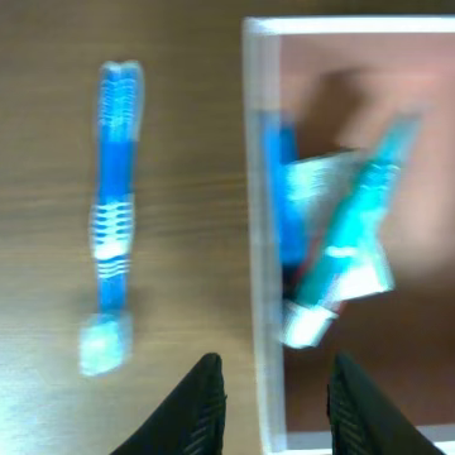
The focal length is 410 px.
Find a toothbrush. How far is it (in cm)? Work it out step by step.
Location: (106, 334)
Endpoints: (104, 371), (120, 63)
Apparent span = sqrt((120 - 104)^2 + (371 - 63)^2) = 308 px
Real span: about 19.9 cm
Depth = focal length * real span / apparent span = 410 * 19.9 / 308 = 26.5 cm
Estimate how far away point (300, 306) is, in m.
0.222
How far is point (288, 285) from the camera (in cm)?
23.8
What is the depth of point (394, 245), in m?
0.273
